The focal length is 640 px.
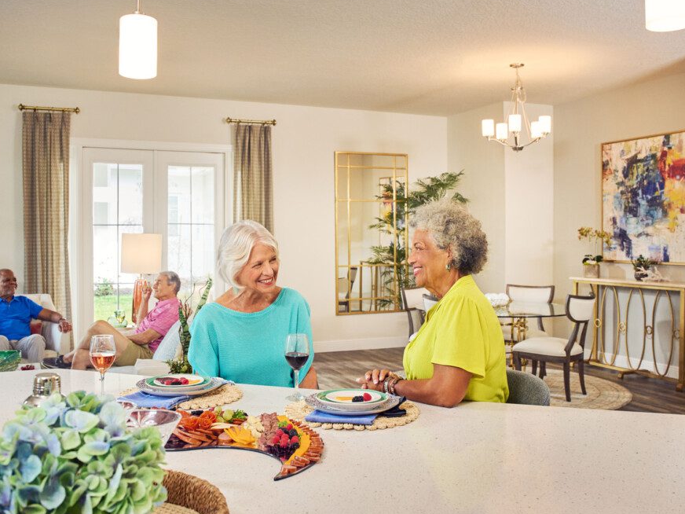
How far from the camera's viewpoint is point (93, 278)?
21.5ft

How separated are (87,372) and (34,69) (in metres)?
4.45

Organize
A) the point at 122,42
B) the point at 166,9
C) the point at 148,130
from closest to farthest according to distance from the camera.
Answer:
the point at 122,42
the point at 166,9
the point at 148,130

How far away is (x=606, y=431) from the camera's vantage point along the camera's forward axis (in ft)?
5.02

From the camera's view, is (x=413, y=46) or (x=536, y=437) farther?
(x=413, y=46)

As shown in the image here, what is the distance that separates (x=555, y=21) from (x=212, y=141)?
387cm

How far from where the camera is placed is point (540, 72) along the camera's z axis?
5.86 metres

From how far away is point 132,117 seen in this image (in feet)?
21.8

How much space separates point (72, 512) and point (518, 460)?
91cm

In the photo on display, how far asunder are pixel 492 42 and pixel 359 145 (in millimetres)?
2887

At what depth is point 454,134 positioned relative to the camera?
796 centimetres

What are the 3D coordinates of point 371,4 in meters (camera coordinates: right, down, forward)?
(0.19, -1.65, 4.16)

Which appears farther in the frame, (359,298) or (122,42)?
(359,298)

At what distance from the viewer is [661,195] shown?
6099mm

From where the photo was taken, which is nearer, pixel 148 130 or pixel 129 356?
pixel 129 356

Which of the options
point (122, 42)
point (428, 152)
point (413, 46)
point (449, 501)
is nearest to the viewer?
point (449, 501)

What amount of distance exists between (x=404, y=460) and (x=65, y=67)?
540 cm

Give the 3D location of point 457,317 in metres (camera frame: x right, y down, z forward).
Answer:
(0.33, 0.17, 1.88)

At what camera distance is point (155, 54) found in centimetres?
230

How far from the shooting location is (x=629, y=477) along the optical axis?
4.10 ft

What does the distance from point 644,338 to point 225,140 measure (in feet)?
15.5

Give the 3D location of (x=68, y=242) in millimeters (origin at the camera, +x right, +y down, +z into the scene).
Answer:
(-2775, -148, 6414)

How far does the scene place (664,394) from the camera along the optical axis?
5.39 m
